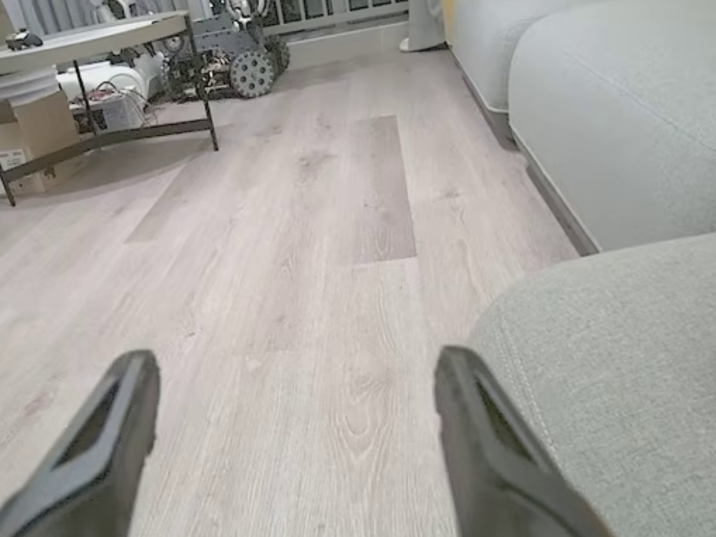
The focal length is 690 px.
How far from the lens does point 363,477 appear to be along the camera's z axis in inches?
33.71

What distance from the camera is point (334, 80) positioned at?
3.101 meters

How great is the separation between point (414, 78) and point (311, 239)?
1.516 meters

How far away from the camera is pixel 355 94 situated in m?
2.756

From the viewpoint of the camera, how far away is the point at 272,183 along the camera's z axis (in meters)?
1.933

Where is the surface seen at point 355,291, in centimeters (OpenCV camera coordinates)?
(-0.7, 4.5, 128.8)

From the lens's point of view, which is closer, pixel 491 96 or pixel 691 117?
pixel 691 117

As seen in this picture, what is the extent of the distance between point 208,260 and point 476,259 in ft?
1.924

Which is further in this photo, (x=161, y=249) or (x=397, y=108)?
(x=397, y=108)

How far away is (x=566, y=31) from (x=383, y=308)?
25.98 inches

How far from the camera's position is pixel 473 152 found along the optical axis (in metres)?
1.892

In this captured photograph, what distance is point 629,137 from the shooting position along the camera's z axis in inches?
36.25

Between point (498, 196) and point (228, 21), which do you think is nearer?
point (498, 196)

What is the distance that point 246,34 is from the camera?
3.122 metres

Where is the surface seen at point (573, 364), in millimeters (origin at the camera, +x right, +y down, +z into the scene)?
(125, 57, 427)

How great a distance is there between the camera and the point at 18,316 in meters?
1.432

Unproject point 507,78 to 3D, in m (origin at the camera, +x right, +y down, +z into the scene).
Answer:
(0.365, -0.470, 1.777)

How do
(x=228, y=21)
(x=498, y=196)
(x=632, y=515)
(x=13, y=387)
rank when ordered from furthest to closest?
(x=228, y=21) > (x=498, y=196) > (x=13, y=387) > (x=632, y=515)

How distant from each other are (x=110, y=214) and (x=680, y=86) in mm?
1520

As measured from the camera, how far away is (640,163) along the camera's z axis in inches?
34.31

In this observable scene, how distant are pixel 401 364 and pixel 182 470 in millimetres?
352

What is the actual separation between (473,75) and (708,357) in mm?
1821

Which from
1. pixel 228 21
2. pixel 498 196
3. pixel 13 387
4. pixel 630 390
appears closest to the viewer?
pixel 630 390
